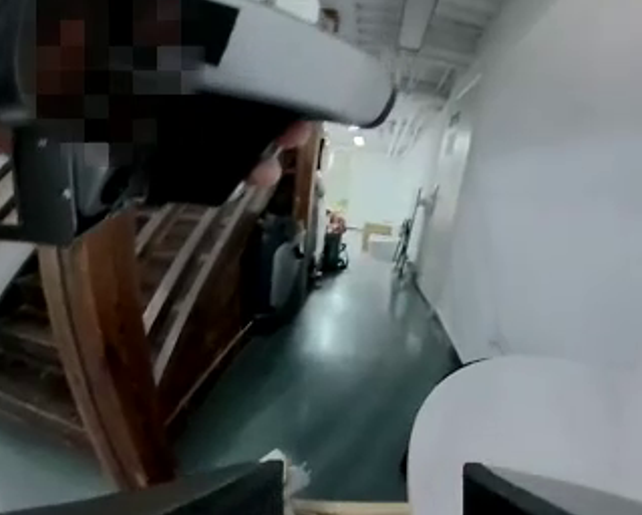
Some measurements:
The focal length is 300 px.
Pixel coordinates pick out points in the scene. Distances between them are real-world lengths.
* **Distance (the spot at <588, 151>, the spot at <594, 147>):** 33 millimetres
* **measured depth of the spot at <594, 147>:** 833 millimetres
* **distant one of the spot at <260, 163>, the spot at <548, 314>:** the spot at <548, 314>
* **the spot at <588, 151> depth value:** 865 millimetres
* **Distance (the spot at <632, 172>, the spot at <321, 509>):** 1143 millimetres
